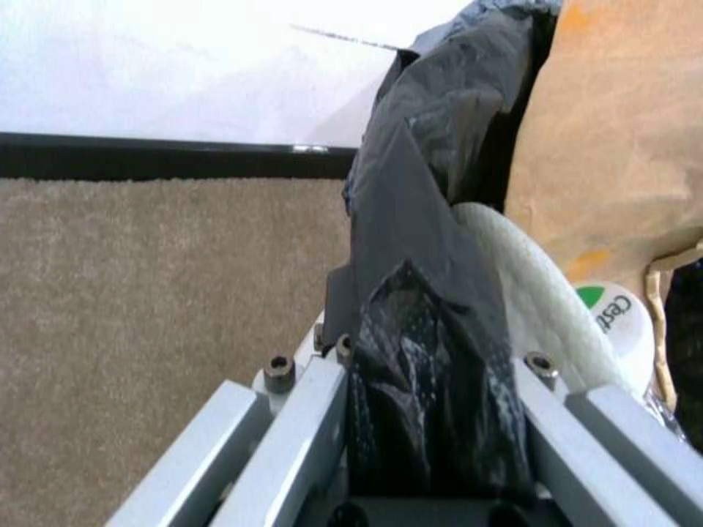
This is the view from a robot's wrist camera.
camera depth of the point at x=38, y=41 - 328 millimetres
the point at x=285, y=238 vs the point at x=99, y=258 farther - the point at x=285, y=238
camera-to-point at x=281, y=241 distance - 513 millimetres
